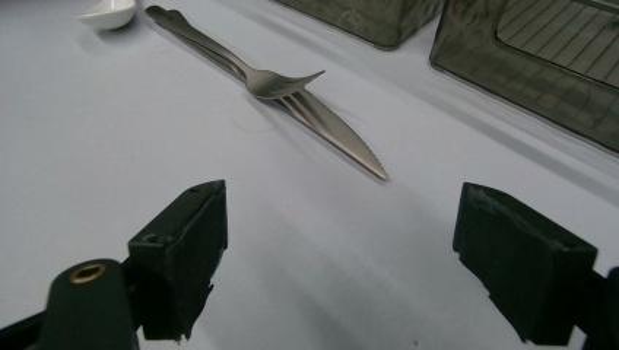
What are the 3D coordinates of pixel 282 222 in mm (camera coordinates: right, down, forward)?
(-12, 22, 149)

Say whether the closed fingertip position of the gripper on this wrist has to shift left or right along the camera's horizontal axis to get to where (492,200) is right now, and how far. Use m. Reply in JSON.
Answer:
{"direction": "right", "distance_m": 0.038}

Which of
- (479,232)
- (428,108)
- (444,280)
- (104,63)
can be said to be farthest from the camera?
(104,63)

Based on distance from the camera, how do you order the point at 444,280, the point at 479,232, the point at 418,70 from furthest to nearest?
the point at 418,70, the point at 444,280, the point at 479,232

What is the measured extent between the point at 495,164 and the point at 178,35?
23.6 centimetres

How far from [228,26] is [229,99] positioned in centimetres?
8.8

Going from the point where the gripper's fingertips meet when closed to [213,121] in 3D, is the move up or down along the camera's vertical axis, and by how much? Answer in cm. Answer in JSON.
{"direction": "up", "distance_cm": 3.8}

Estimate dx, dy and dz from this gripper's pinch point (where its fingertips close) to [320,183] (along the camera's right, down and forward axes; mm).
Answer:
(-3, -2, 48)

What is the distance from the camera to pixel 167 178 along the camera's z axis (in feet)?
0.550

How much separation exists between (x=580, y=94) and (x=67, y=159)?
10.79 inches

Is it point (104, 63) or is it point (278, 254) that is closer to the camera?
point (278, 254)

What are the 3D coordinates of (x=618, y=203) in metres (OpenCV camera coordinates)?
(0.141, 0.013, 0.144)

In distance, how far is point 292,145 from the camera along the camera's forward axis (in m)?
0.176

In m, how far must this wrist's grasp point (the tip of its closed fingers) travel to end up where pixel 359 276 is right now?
0.043

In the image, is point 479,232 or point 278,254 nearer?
point 479,232

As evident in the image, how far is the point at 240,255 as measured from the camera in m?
0.140

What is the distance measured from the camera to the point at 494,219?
0.080 metres

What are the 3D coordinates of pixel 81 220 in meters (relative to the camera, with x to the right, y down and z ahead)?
(-0.113, 0.023, 0.156)

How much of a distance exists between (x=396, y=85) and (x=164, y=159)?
14.6 cm

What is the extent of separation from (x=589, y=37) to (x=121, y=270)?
0.301 meters

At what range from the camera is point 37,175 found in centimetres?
17.4

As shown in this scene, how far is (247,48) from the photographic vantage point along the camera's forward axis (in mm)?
233

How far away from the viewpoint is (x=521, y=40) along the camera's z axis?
22.0 centimetres

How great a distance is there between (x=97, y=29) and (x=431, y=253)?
0.996 feet

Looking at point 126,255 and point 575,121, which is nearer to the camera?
point 126,255

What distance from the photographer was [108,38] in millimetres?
253

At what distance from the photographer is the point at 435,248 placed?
0.449 ft
